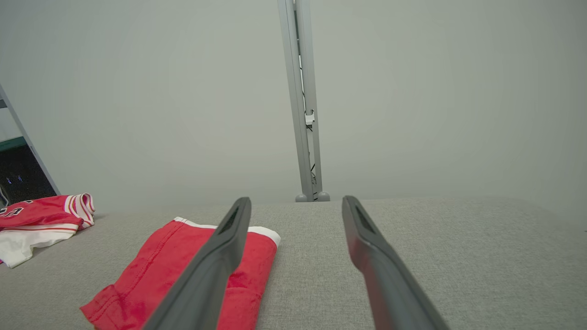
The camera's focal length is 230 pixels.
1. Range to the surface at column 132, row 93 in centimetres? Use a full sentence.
The surface at column 132, row 93 is at a depth of 67.1 cm.
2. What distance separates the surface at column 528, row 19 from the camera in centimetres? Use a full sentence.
The camera sees the surface at column 528, row 19 at a depth of 47.1 cm.
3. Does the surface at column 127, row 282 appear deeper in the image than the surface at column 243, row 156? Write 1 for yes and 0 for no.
0
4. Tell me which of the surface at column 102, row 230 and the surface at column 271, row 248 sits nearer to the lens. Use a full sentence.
Comparing how far the surface at column 102, row 230 and the surface at column 271, row 248 are from the camera, the nearer is the surface at column 271, row 248.
